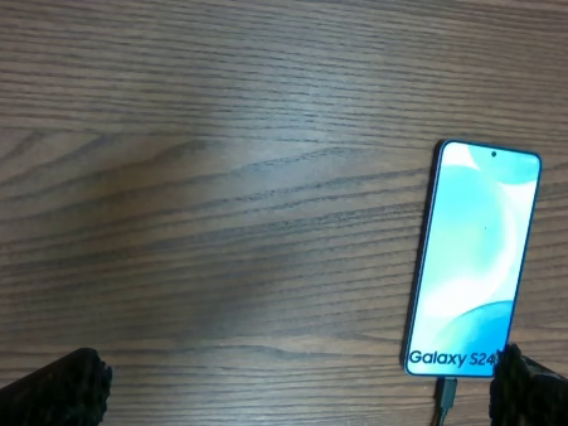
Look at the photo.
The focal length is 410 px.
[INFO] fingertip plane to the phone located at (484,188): 17.9 cm
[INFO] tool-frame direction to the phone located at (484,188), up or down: down
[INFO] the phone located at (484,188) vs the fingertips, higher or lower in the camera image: higher
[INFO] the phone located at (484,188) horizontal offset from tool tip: right 11.7 cm
